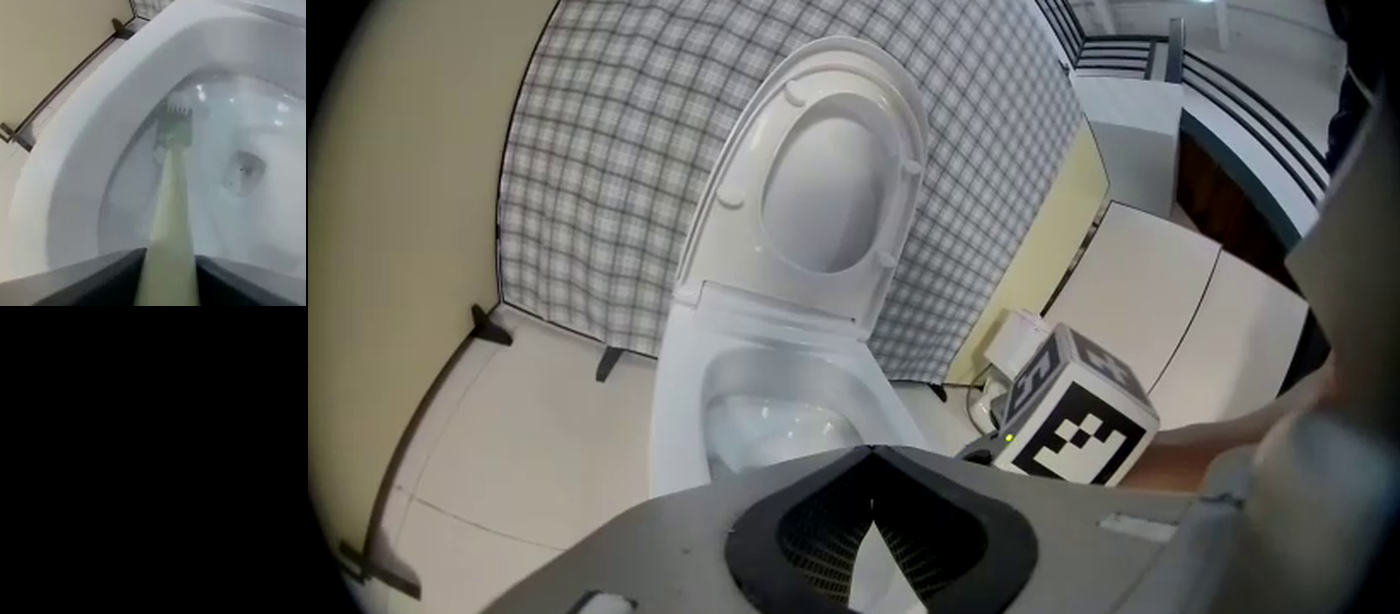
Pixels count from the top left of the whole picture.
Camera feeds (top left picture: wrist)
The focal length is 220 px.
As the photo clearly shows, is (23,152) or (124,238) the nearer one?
(124,238)

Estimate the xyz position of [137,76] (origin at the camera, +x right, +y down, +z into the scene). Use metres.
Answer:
(-0.018, -0.087, 0.248)

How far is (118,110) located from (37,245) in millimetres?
155

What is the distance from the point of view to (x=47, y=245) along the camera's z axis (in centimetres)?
16.1

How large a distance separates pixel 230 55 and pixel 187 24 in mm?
88

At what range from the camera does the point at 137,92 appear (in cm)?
25.8

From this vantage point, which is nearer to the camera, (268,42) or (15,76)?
(268,42)

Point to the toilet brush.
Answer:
(168,203)

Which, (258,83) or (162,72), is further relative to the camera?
(258,83)

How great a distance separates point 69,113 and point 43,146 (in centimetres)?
4.3

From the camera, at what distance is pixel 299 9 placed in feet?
0.726

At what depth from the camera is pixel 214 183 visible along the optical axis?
38.5cm

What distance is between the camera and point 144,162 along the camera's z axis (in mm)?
344

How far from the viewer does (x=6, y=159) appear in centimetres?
82.1

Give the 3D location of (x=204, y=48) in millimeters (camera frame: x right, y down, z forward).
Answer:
(72, -150, 295)

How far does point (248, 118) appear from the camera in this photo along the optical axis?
369mm

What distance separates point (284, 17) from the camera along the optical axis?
0.763 feet

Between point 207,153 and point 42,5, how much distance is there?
2.730ft

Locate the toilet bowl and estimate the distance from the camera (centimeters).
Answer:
(60, 161), 19.9 centimeters
